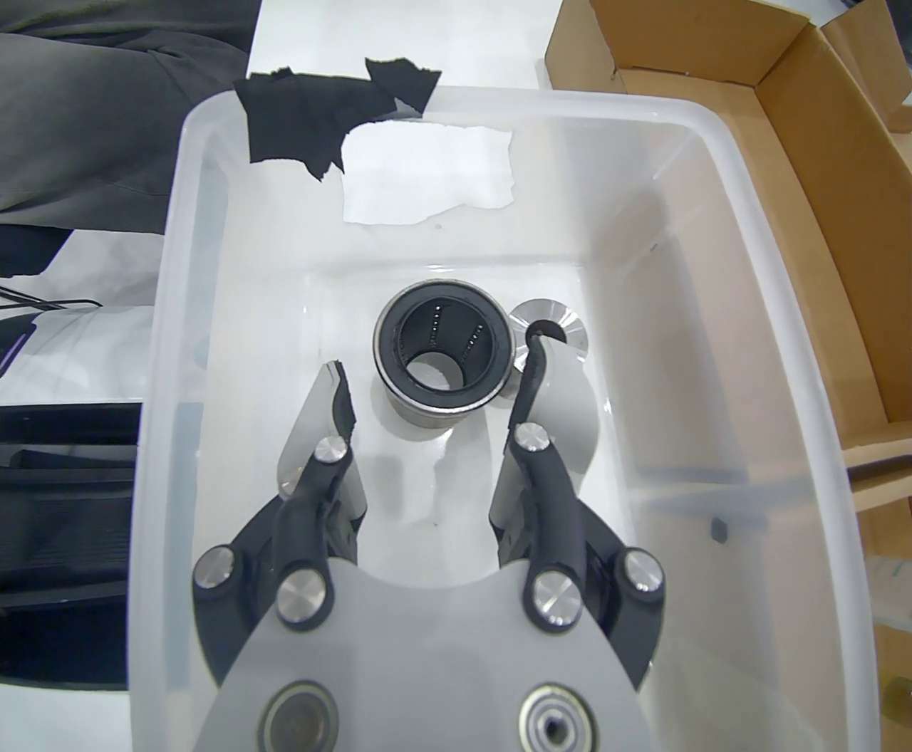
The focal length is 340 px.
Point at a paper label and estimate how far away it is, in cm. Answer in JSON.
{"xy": [428, 175], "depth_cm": 14.3}
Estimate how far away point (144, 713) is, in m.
0.065
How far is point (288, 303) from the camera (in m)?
0.193
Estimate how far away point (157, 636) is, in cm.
7.0
